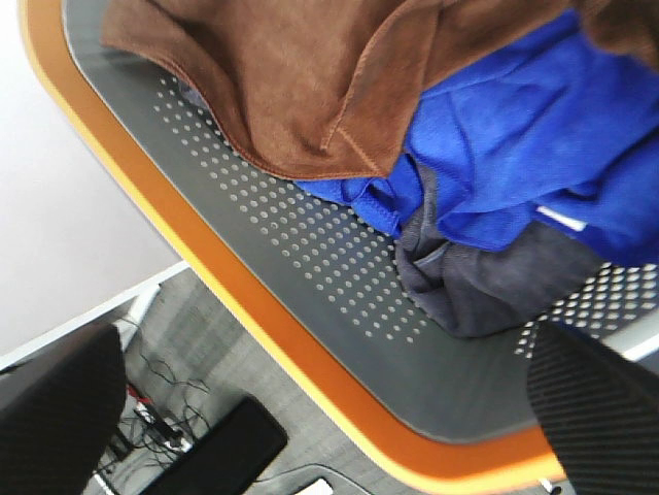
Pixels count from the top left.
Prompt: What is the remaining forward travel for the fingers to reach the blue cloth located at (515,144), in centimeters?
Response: 17.8 cm

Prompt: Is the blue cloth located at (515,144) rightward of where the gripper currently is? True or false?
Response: True

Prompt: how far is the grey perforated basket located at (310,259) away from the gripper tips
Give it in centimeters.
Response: 20.8 cm

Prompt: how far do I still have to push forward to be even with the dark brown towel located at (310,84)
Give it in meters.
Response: 0.223 m

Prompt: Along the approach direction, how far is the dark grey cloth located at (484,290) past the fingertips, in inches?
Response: 7.4 in

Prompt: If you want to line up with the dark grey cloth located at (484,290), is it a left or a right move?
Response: Right

